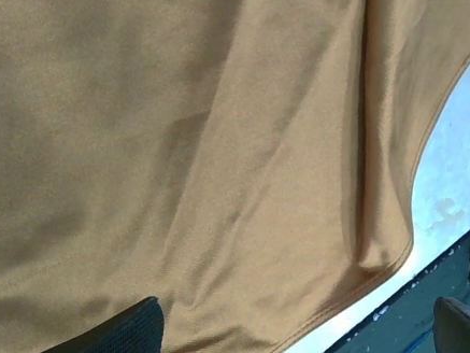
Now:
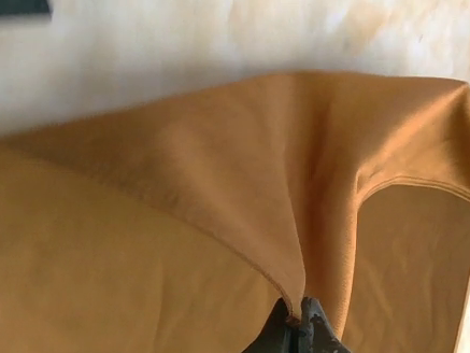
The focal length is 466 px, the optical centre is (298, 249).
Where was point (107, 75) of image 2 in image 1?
out of view
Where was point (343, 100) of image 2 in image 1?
out of view
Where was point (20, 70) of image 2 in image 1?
out of view
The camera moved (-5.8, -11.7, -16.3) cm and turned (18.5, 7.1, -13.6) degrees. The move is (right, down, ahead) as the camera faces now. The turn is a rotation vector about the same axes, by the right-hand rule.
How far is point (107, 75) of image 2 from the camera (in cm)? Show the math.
Same point in image 1: out of view, so can't triangulate
Depth ≈ 21.1 cm
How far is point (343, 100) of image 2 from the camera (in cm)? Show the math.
Same point in image 1: out of view, so can't triangulate
Depth ≈ 25.3 cm
